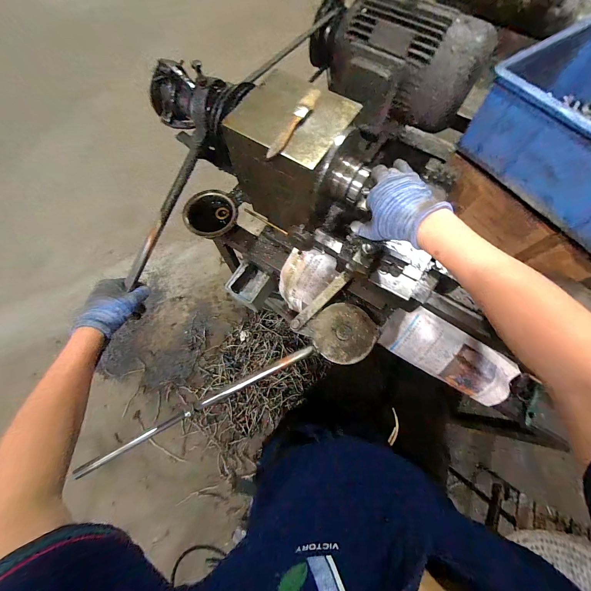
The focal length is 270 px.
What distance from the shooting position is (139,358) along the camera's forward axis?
128.6 centimetres

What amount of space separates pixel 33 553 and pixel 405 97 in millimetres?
848

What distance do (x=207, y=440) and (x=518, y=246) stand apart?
1285 millimetres

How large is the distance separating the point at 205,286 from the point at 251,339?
460mm

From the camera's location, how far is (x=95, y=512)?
105.4cm

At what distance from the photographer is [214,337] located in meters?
1.333

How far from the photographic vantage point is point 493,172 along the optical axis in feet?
1.719

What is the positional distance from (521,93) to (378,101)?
0.248 m

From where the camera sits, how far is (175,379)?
4.122ft

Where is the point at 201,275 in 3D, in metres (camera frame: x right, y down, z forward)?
(-0.528, -0.114, 1.496)

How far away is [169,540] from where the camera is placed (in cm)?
107.4

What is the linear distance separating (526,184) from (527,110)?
0.121 m

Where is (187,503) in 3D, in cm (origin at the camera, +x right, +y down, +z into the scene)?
(-45.1, 86.4, 110.4)

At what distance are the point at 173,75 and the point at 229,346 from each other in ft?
3.445

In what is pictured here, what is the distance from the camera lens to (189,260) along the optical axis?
1.564 m

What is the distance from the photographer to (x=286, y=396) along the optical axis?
119.6cm

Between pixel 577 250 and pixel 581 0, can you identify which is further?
pixel 581 0

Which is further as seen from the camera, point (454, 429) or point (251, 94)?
point (454, 429)

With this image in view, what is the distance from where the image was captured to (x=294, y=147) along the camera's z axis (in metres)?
0.403

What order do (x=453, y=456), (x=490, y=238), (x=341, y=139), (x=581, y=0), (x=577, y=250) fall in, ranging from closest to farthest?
(x=341, y=139), (x=577, y=250), (x=490, y=238), (x=581, y=0), (x=453, y=456)

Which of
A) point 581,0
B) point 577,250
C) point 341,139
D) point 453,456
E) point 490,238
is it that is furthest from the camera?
point 453,456

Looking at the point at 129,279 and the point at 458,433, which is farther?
the point at 458,433

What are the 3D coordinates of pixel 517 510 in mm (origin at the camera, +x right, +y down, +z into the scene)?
(461, 447, 551)
